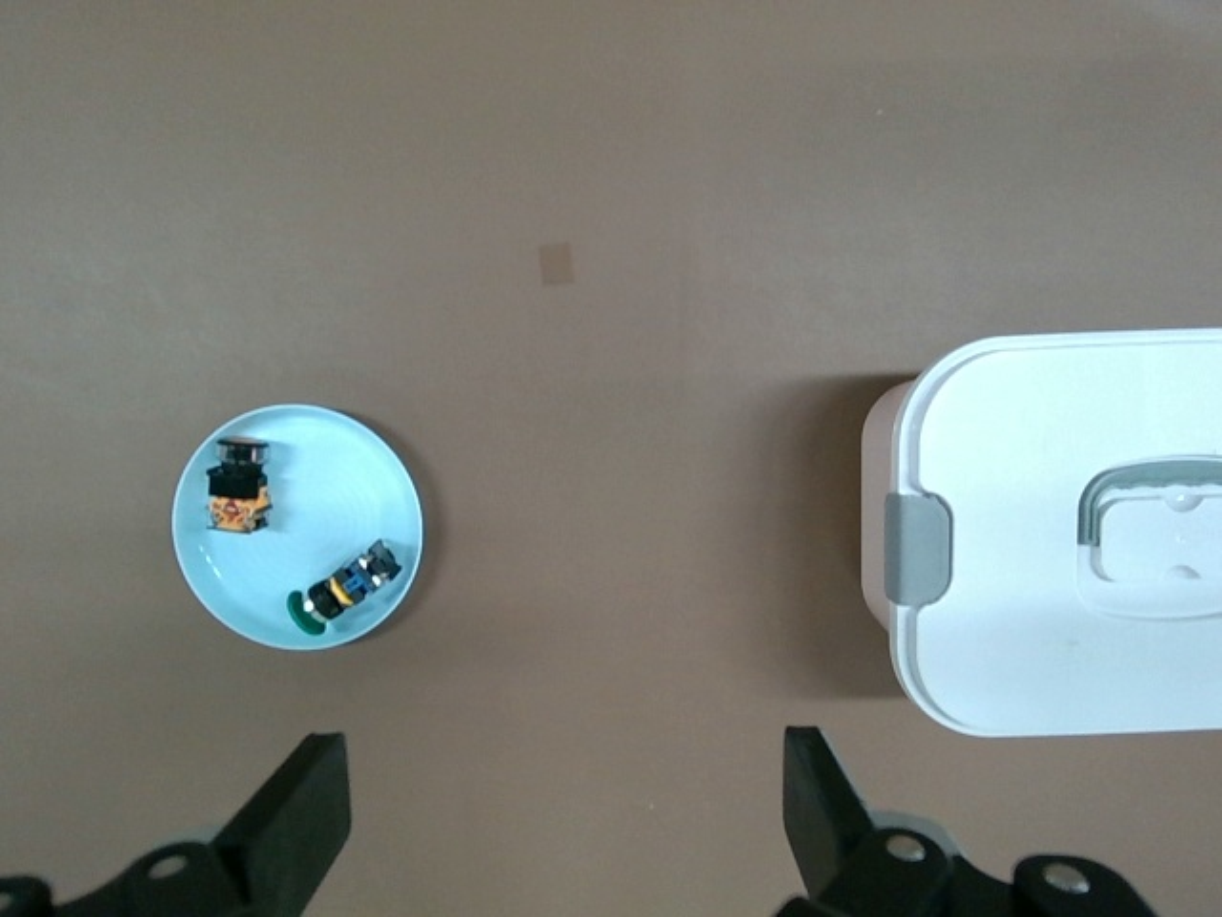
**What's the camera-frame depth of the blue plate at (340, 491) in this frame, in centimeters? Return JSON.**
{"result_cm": 55.9}

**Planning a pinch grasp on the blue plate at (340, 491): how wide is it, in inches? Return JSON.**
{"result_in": 7.3}

